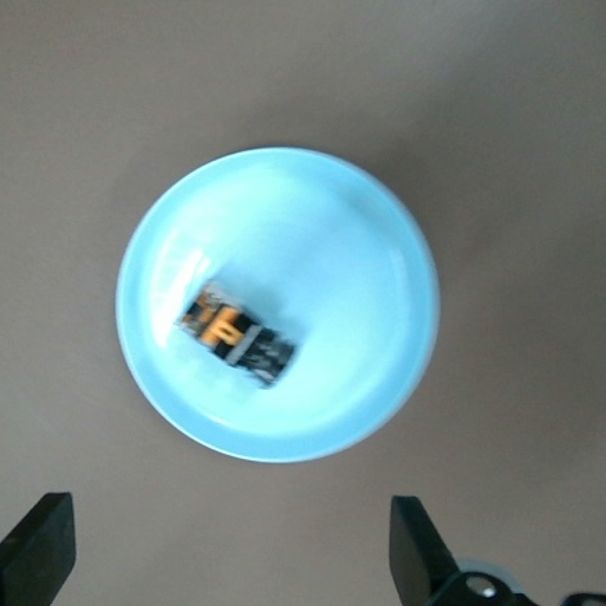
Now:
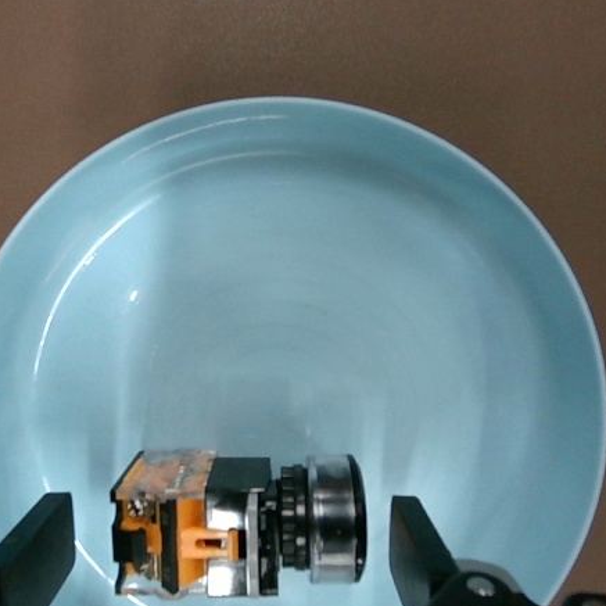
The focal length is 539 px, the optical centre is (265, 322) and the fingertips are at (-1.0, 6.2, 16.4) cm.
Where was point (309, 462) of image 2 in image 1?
[277, 334]
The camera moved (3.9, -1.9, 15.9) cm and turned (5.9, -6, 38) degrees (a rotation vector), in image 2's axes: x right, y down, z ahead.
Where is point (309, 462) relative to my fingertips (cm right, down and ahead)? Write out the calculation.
Same point in image 1: (277, 334)
Lens distortion: small
Without the rotation = (277, 334) rotated by (-5.9, 6, -38) degrees = (353, 358)
Shift in y = 358 - 462 = -104 px
Pixels from centre = 358 - 322 = 36 px
Depth = (focal length * move down - pixels from centre * move ahead) / shift = (539 * (-1.9) - 36 * 15.9) / (-104) = (-1024.1 - 572.4) / (-104) = -1596.5 / (-104) = 15.4 cm
Right of the camera = (x - centre x) * depth / focal length = (309 - 265) * 15.4 / 539 = 1.3 cm
Down from the camera = (y - centre y) * depth / focal length = (462 - 322) * 15.4 / 539 = 4.0 cm
Offset = (right, down, depth) - fingertips = (1.3, 4.0, 15.4) - (-1.0, 6.2, 16.4) = (2.3, -2.2, -1.0) cm
Is that point where the fingertips would close? no
